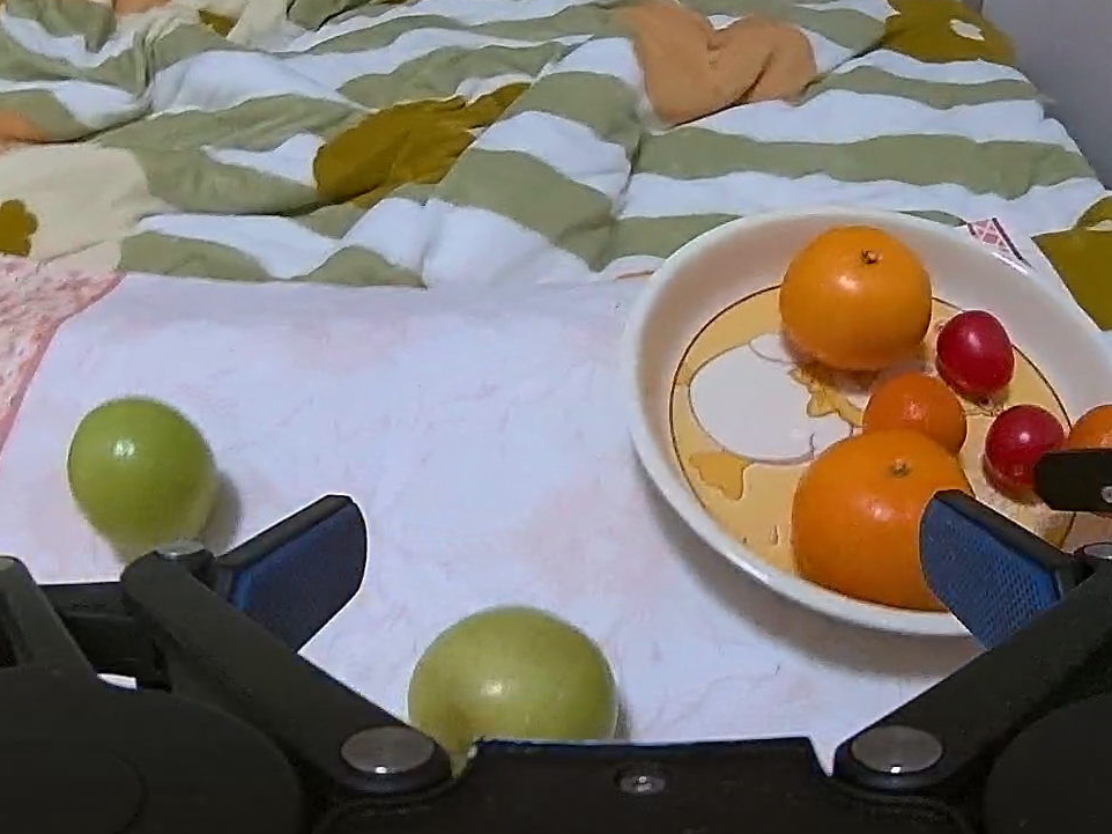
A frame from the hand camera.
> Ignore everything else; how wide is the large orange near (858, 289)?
6 cm
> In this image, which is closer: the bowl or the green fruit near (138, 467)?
the green fruit
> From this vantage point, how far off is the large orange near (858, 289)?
31 cm
